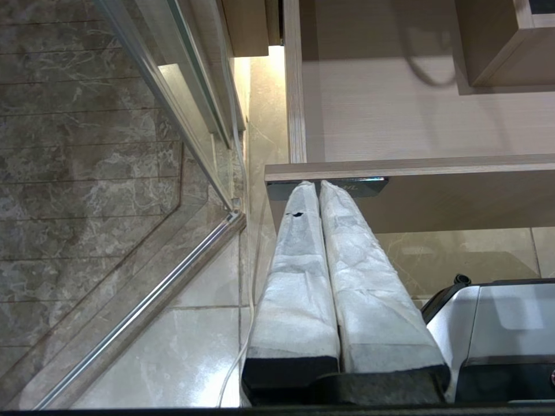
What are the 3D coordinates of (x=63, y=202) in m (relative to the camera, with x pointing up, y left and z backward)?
(0.010, 0.420, -0.742)

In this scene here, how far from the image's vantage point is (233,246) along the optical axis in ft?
2.428

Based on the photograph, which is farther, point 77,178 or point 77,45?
point 77,45

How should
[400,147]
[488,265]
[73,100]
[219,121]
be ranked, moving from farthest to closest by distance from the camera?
[73,100], [488,265], [219,121], [400,147]

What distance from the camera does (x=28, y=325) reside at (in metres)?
0.677

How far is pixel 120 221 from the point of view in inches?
28.74

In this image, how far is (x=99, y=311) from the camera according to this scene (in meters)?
0.682

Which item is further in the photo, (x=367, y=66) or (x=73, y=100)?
(x=73, y=100)

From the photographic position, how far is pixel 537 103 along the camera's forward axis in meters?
0.528

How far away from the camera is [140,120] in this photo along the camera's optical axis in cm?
79.7

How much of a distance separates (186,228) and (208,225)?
44 millimetres

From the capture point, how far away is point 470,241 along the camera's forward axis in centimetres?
73.5

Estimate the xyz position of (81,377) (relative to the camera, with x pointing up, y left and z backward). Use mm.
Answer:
(-294, 340, -647)

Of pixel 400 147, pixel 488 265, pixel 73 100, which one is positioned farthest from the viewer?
pixel 73 100

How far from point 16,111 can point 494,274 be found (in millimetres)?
1036

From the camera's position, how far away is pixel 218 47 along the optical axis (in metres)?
0.523

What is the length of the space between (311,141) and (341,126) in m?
0.048

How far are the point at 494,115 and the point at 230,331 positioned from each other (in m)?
0.556

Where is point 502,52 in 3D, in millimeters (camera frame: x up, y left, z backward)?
(192, -277, -458)

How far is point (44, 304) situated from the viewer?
0.686 metres

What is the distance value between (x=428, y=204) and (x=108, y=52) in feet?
2.587

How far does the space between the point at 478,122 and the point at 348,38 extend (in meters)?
0.224
